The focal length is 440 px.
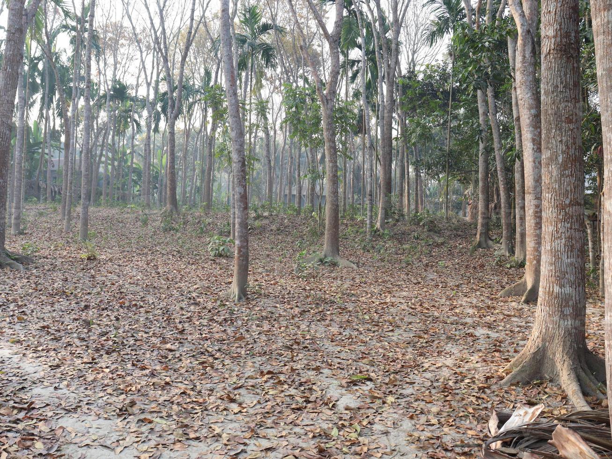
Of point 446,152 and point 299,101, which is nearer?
point 299,101

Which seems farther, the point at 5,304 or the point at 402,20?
the point at 402,20

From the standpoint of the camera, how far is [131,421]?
394 cm

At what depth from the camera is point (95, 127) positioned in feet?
110

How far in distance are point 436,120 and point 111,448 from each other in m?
17.5

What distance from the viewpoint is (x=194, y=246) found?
14897 millimetres

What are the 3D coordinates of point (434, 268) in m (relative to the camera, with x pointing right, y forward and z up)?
(3.62, 12.52, -1.10)

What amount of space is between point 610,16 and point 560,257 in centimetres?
273

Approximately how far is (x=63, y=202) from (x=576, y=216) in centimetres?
1963

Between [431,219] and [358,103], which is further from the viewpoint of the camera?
[358,103]

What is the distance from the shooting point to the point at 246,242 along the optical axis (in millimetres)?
8335

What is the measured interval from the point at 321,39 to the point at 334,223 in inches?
605

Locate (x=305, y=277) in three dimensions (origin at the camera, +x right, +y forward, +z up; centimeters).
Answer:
(-1, 1086, -119)

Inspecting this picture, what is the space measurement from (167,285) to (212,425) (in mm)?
5775

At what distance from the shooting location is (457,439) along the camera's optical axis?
370cm

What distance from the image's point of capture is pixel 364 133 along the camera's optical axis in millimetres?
18603

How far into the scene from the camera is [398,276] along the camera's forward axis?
11476mm

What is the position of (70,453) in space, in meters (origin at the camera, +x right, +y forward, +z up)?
(-1.81, 3.37, -1.71)

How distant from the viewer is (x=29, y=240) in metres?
14.2

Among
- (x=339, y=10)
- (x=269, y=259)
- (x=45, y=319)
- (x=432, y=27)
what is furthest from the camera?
(x=432, y=27)

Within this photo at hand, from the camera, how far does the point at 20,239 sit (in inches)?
569

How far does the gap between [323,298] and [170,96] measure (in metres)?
13.5

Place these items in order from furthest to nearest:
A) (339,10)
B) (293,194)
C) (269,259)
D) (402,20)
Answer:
(293,194), (402,20), (269,259), (339,10)
